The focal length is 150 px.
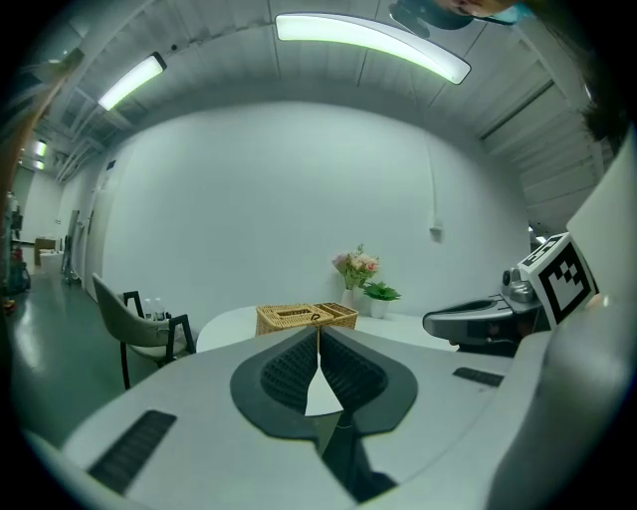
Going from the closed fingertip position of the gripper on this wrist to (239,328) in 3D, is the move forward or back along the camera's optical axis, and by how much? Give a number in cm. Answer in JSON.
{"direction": "forward", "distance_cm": 30.8}

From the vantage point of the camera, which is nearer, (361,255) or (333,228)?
(361,255)

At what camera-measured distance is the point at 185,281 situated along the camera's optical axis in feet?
2.67

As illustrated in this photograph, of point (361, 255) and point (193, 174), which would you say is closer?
point (361, 255)

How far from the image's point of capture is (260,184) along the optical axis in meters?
0.85

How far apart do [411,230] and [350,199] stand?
43.0cm

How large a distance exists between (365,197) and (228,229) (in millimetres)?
855

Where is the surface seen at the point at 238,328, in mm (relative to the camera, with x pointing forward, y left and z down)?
(414, 253, 236)

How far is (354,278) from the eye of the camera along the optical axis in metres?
0.69

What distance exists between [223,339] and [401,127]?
1.63 m

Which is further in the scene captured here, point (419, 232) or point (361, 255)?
point (419, 232)

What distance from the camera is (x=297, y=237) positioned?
2.744ft

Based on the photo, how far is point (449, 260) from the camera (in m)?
0.86

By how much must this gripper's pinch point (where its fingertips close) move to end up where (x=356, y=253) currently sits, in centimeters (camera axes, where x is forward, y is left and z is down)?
(61.8, -18.0, -5.2)

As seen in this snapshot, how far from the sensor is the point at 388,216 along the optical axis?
0.86 meters

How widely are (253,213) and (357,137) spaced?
34.18 inches

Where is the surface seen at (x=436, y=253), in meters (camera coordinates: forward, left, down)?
(0.855, -0.783, 0.001)

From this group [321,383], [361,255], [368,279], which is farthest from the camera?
[368,279]

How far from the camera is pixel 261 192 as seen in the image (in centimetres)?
84.9

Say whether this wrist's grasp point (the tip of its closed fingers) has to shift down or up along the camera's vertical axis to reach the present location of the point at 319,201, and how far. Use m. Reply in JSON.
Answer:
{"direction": "up", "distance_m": 0.354}

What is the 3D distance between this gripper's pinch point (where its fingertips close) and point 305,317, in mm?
287

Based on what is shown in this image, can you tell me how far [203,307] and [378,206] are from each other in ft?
4.19

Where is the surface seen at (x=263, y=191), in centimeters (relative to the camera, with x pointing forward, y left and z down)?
(84.9, 33.6, -37.4)

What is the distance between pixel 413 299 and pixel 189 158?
1928mm

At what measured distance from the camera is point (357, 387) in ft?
0.20

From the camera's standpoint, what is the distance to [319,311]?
0.43 metres

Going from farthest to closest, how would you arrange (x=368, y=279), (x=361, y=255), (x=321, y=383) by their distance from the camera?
(x=368, y=279) → (x=361, y=255) → (x=321, y=383)
